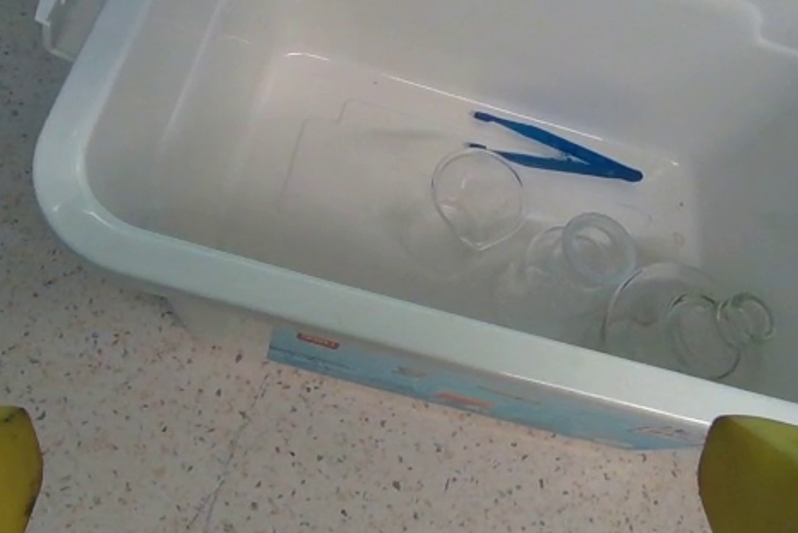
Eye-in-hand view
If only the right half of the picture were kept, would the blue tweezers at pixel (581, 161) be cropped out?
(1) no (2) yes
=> 1
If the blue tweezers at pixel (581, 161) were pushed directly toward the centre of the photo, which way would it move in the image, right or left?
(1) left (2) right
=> 1
